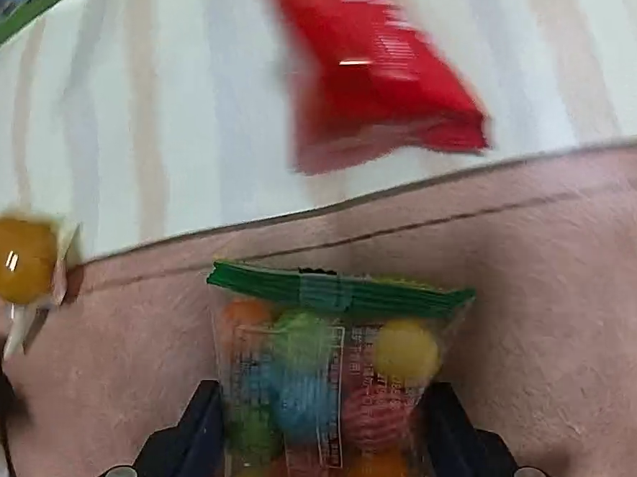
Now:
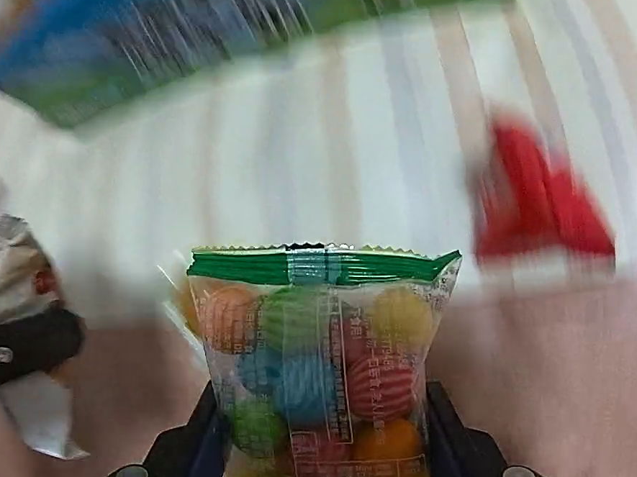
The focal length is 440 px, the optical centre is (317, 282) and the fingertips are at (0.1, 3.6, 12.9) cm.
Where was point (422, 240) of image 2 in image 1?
[232, 158]
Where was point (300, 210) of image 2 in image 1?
[103, 143]
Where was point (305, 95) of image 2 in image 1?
[113, 11]
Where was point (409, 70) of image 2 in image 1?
out of view
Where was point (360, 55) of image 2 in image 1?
out of view
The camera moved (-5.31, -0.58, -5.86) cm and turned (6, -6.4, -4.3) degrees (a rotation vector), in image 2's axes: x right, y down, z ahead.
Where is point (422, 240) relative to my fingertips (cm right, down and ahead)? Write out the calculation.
Same point in image 1: (232, 158)
Lens distortion: small
Without the rotation = (232, 158) rotated by (-6, 6.4, 4.3) degrees = (291, 204)
Disparity in x = 291 − 422 = -131 px
Pixels from centre = 291 − 317 = -26 px
Depth = (focal length × move right − pixels from centre × move ahead) / disparity = (440 × (-5.31) − (-26) × (-5.86)) / (-131) = (-2336.4 − 152.36) / (-131) = -2488.76 / (-131) = 19.0 cm
Right of the camera = (x − centre x) × depth / focal length = (422 − 317) × 19.0 / 440 = 4.5 cm
Down from the camera = (y − centre y) × depth / focal length = (240 − 282) × 19.0 / 440 = -1.8 cm
Offset = (right, down, depth) − fingertips = (4.5, -1.8, 19.0) − (0.1, 3.6, 12.9) = (4.4, -5.4, 6.1) cm
Would the fingertips close on that exact spot? no
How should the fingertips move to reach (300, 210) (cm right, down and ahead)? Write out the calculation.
Same point in image 1: (103, 143)
Lens distortion: too large to triangulate
Depth by eye ≈ 22.2 cm
Right of the camera = (x − centre x) × depth / focal length = (300 − 317) × 22.2 / 440 = -0.9 cm
Down from the camera = (y − centre y) × depth / focal length = (210 − 282) × 22.2 / 440 = -3.6 cm
Offset = (right, down, depth) − fingertips = (-0.9, -3.6, 22.2) − (0.1, 3.6, 12.9) = (-1.0, -7.2, 9.3) cm
Would the fingertips close on that exact spot? no
